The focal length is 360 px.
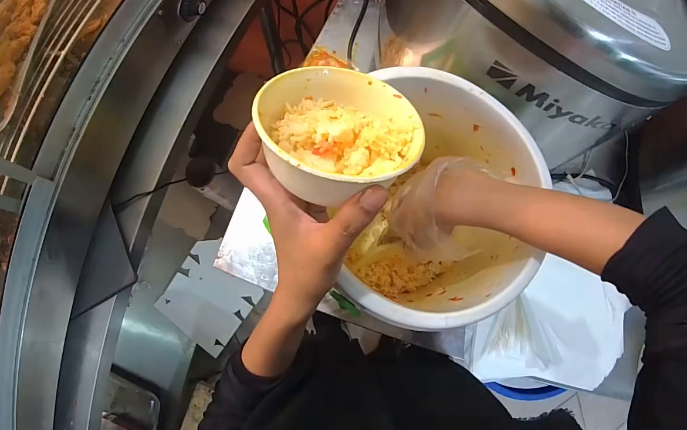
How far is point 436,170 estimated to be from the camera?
297 mm

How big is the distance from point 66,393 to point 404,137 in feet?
2.218

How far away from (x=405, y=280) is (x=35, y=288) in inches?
19.67

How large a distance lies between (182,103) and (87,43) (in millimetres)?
198

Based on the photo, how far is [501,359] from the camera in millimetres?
462

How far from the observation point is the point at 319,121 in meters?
0.198

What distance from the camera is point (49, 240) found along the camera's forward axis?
368mm

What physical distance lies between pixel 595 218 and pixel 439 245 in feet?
0.449

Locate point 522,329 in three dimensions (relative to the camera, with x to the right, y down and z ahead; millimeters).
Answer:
(261, 163, 460)

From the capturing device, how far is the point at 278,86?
0.656 feet

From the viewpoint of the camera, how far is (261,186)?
0.206 m

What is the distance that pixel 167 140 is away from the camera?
527 millimetres

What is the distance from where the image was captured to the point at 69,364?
1.464 ft

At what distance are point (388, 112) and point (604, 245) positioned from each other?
0.178 meters

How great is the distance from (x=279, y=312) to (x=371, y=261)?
196mm

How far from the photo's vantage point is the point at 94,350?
0.469 m

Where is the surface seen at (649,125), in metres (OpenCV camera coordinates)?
(0.559, -0.168, 0.467)

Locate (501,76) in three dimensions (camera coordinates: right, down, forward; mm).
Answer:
(137, -120, 275)
